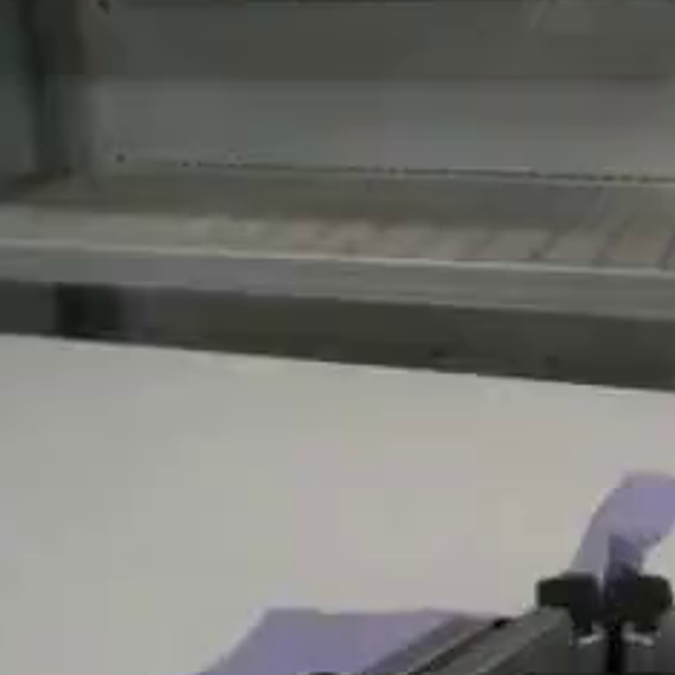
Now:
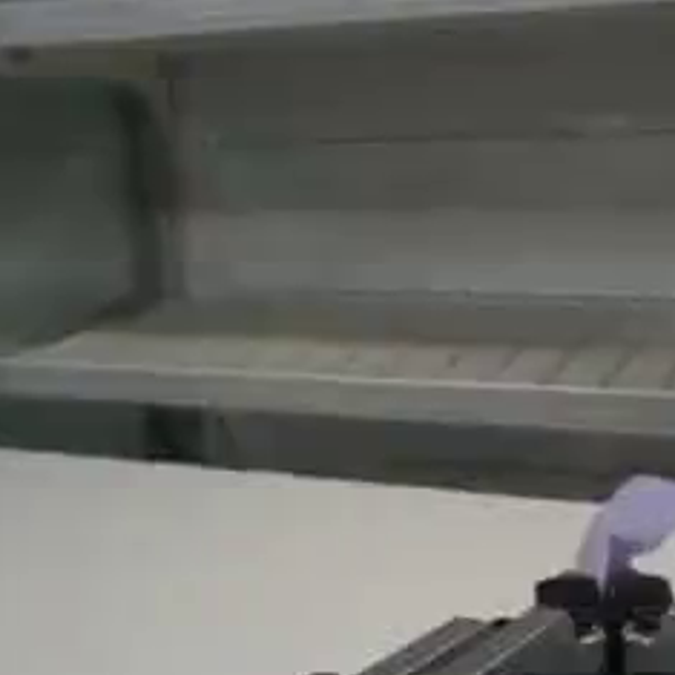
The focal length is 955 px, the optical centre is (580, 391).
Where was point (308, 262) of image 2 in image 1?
[224, 134]
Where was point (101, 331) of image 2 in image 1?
out of view
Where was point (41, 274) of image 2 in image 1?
out of view
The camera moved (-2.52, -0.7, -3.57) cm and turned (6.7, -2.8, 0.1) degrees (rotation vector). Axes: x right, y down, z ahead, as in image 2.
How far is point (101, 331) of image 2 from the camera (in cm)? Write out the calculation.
Match in image 1: out of view, so can't triangulate
Estimated depth ≈ 118.0 cm
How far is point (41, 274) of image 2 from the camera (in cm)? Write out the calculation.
Match in image 1: out of view, so can't triangulate
Estimated depth ≈ 116.1 cm
